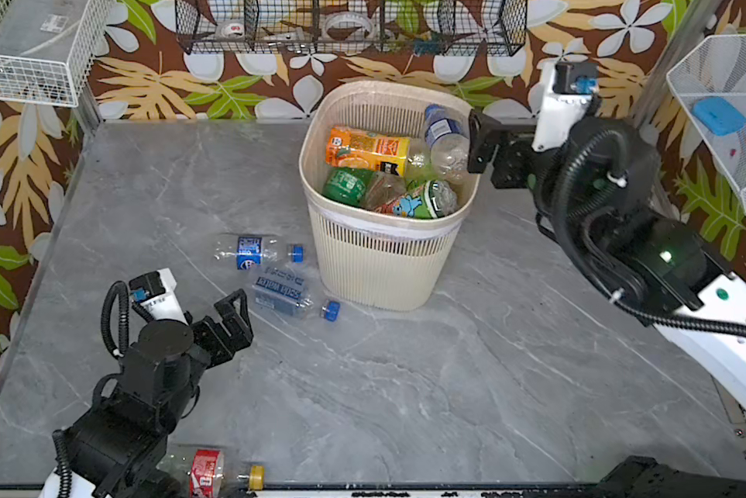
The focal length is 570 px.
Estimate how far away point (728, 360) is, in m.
0.440
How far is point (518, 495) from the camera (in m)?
0.787
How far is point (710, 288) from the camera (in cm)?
45.5
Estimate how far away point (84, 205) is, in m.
1.100
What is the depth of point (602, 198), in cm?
46.6
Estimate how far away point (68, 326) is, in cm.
94.0
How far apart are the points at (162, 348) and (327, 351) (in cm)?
38.3
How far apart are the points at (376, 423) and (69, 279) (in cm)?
58.2
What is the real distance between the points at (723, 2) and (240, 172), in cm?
93.0
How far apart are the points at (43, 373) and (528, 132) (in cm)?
81.1
